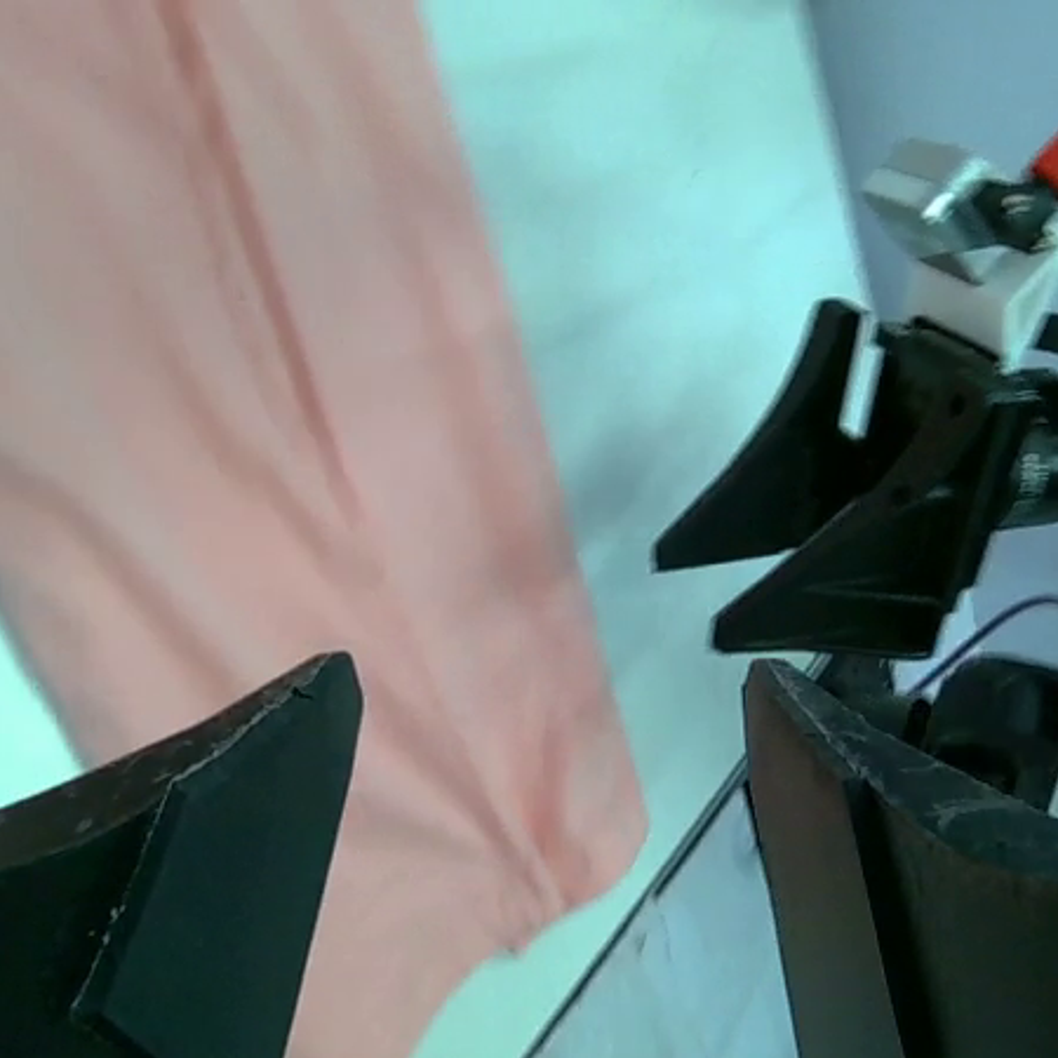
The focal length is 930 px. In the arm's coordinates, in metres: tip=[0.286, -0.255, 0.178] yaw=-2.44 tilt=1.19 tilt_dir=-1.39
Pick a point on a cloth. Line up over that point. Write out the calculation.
Cloth: pixel (182, 327)
Going straight down, the gripper lands at: (87, 650)
Error right in the picture ≈ 0.024 m
Error up in the picture ≈ 0.098 m
Picture right, in the arm's axes = (cos(yaw), sin(yaw)) = (cos(-2.44), sin(-2.44)) = (-0.764, -0.645)
Picture up, in the arm's axes = (-sin(yaw), cos(yaw)) = (0.645, -0.764)
Move = error right × picture right + error up × picture up = 0.024 × (-0.764, -0.645) + 0.098 × (0.645, -0.764) = (0.045, -0.090) m
Target = tip + move = (0.286, -0.255) + (0.045, -0.090) = (0.331, -0.345) m
Distance to move = √(0.045² + (-0.090)²) = 0.101 m
Lined up before the move (within 0.02 m)? 0.101 ≥ 0.02, so no
